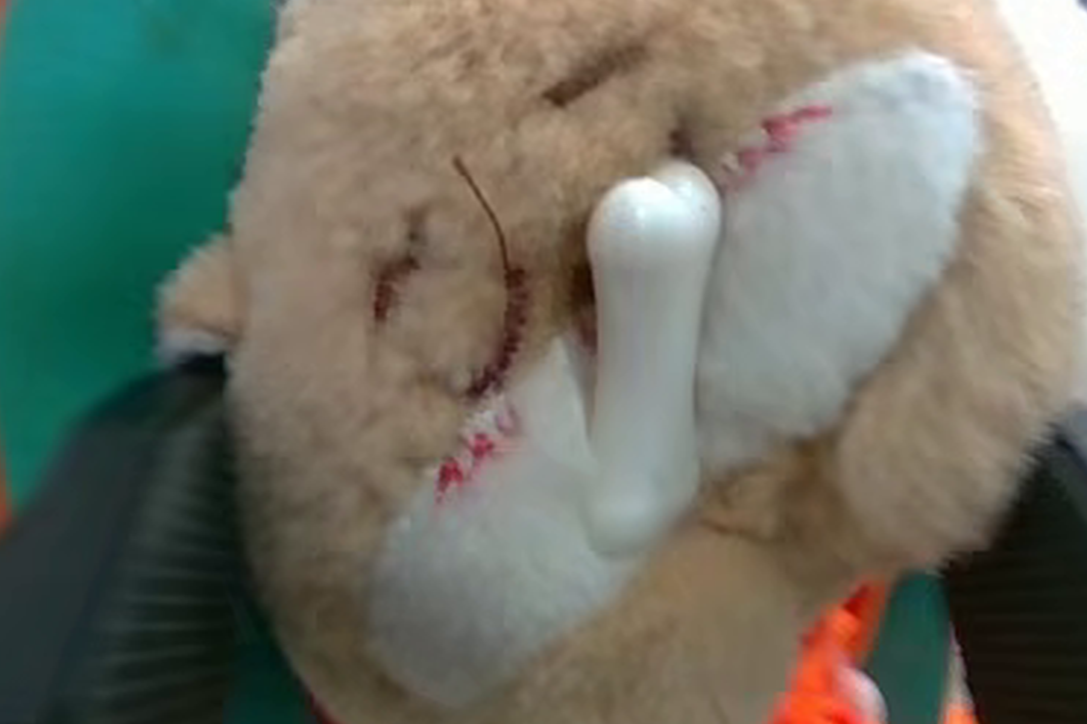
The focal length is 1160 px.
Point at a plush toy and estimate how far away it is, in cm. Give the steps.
Position in the image: (637, 294)
Edge pixels: (249, 149), (988, 524)
Span in the image = √((988 - 249)² + (524 - 149)²) = 829 px
Actual span ≈ 5.9 cm
Depth = focal length · actual span / span in the image = 1160 · 5.9 / 829 = 8.3 cm
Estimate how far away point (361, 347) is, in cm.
7.9
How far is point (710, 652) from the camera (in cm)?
8.3
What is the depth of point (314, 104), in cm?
8.4
